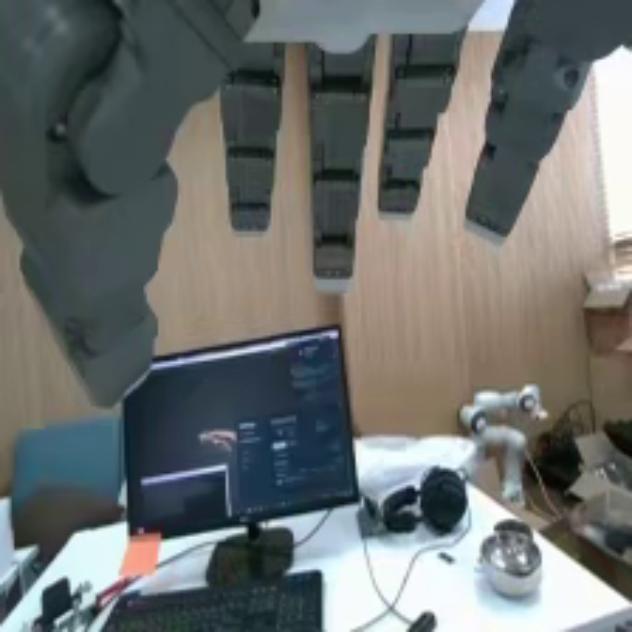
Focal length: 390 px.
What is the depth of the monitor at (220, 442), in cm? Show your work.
Actual size ~ 54.6 cm
Edges: (126, 453), (350, 427)
Size in the image = sqrt((350 - 126)**2 + (453 - 427)**2) = 226 px
Depth = focal length * actual size / size in the image = 390 * 54.6 / 226 = 94.2 cm
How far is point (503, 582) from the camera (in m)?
0.716
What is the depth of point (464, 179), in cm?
275.8
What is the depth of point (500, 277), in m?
2.902
